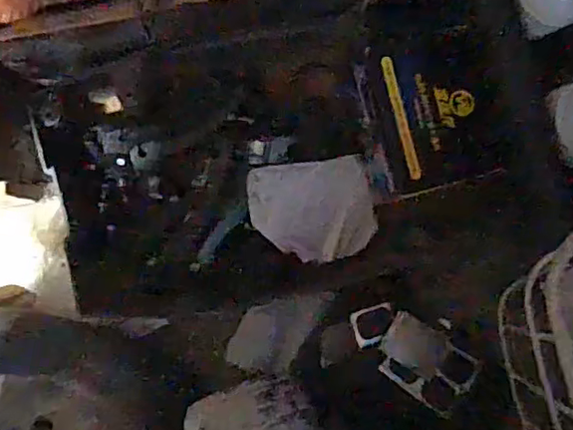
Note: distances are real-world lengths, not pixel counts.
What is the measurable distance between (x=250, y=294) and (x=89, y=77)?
233mm

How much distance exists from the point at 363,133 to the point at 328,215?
0.081 m

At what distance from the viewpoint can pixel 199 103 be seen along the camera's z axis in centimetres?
51.0

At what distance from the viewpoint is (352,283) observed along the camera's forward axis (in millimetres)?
546

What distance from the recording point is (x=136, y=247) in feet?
1.727

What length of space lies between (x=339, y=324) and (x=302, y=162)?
0.509ft

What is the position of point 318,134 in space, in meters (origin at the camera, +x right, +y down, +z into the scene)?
(0.029, -0.073, 0.529)

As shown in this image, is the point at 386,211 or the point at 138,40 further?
the point at 386,211

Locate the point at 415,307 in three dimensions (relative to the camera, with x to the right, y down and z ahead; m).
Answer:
(0.118, 0.085, 0.541)

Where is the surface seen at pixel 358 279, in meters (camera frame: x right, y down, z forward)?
(0.066, 0.060, 0.545)

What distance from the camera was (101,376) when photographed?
1.753ft

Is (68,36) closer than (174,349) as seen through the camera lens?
Yes

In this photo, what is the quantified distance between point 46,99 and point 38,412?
27.6 centimetres

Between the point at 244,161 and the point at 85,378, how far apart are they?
0.794ft

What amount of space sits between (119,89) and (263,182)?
141 mm

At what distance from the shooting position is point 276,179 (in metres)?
0.495

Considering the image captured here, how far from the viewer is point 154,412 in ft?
1.774

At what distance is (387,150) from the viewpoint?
0.529m

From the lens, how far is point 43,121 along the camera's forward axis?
1.527 feet

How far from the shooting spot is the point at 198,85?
1.658 ft

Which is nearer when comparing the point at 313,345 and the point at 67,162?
the point at 67,162
